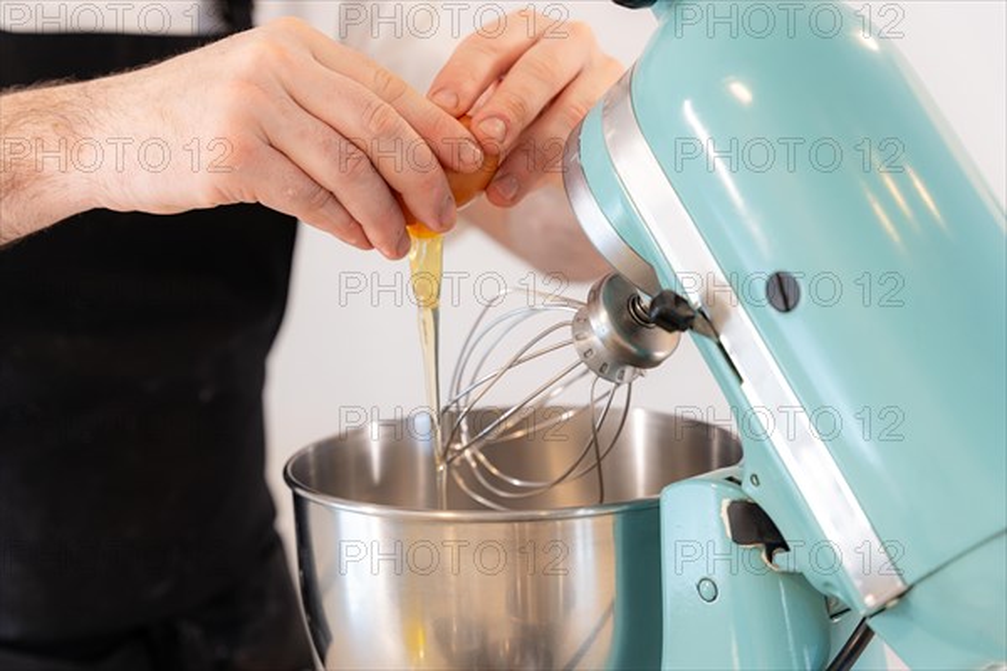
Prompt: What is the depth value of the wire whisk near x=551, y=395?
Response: ~86 centimeters

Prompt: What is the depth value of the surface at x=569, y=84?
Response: ~91 centimeters

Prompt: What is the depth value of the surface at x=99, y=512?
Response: ~105 centimeters

